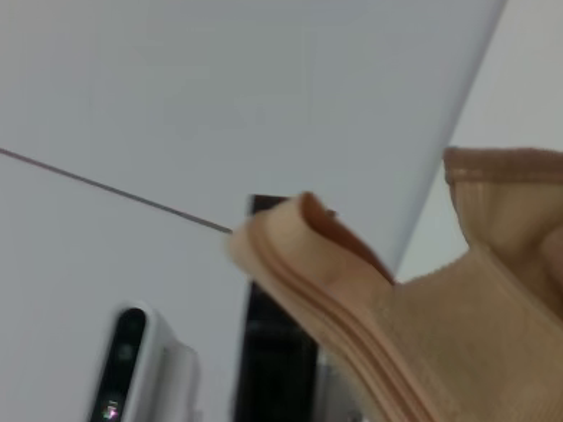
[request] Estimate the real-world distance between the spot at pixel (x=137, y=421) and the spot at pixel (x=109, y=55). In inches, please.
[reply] Approximately 16.1 inches.
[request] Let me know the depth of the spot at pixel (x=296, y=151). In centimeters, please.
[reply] Roughly 78.7 centimeters from the viewpoint.
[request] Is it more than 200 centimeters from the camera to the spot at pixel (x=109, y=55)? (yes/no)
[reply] no
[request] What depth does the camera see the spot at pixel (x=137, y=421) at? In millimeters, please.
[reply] The camera is 399 millimeters from the spot at pixel (x=137, y=421).
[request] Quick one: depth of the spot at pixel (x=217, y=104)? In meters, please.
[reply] Around 0.760 meters.
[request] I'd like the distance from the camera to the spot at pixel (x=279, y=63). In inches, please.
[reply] That's 30.1 inches.
